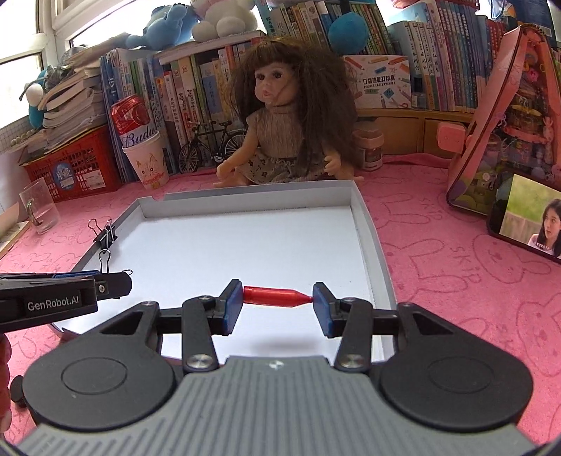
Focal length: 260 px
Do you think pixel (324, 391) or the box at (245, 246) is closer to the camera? pixel (324, 391)
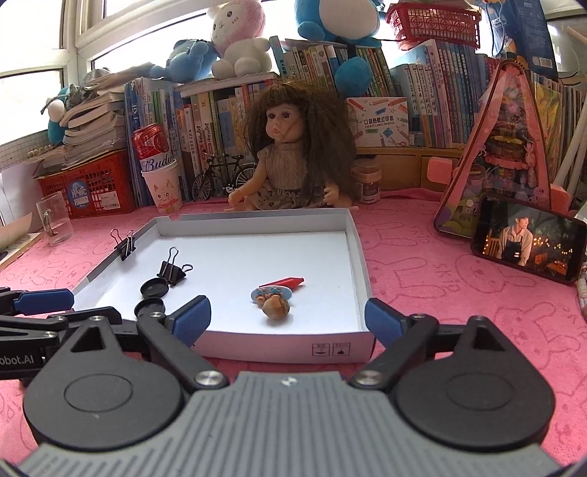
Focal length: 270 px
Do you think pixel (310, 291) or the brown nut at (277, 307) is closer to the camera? the brown nut at (277, 307)
